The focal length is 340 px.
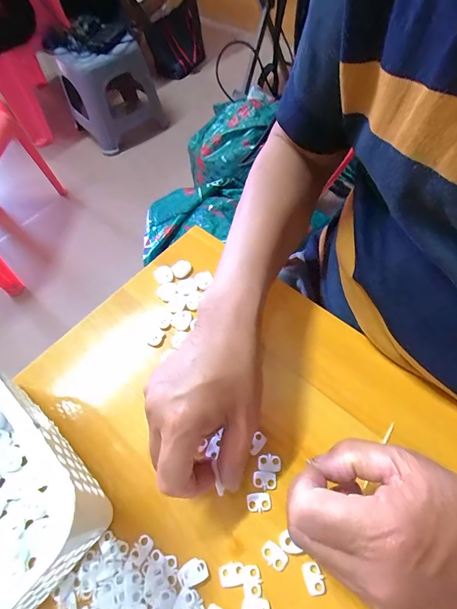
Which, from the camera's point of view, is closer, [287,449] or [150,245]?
[287,449]

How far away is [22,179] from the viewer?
1.101 meters

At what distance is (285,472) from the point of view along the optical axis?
278mm

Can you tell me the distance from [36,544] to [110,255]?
3.666 ft

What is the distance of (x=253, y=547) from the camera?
255 mm

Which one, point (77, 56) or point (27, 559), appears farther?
point (77, 56)

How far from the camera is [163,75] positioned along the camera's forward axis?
1.639 metres

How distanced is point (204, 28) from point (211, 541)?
219.8 cm

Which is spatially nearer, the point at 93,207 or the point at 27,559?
the point at 27,559

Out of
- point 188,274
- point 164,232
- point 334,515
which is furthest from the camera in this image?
point 164,232

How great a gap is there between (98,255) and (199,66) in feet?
3.652

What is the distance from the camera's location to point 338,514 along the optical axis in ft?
0.567

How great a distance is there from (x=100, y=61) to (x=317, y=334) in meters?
1.299

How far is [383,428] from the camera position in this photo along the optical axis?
11.60 inches

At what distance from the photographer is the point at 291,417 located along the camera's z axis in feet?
1.001

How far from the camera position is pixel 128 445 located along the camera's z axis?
0.301 metres

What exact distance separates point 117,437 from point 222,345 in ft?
0.488

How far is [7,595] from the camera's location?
245 mm

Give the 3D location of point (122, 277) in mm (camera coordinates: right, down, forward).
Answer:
(-406, -102, 1290)

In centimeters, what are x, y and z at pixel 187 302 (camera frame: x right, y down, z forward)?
(-4.4, -0.3, 36.0)

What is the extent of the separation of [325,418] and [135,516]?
17.9 centimetres

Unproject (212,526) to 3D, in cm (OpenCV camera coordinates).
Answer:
(-1.3, 17.5, 26.5)

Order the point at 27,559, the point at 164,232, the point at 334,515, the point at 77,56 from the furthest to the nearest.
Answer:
the point at 77,56 > the point at 164,232 > the point at 27,559 > the point at 334,515
